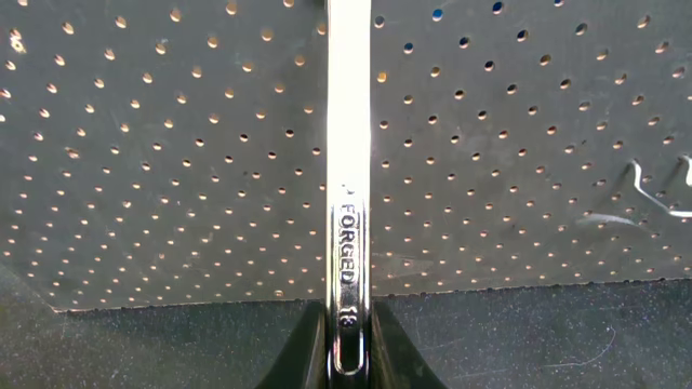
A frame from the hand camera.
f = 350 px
> how far apart point x=268, y=215 and point x=423, y=161
a) 0.045 m b) 0.069 m c) 0.161 m d) 0.105 m
d)
> Which is nearer in depth, point x=264, y=129 or point x=268, y=215?
a) point x=268, y=215 b) point x=264, y=129
b)
> What is the distance between the camera and point x=667, y=67?
a) 0.103 m b) 0.167 m c) 0.272 m d) 0.063 m
b)
> What's the distance from my viewpoint to point x=428, y=331?
a) 0.165 m b) 0.266 m
b)
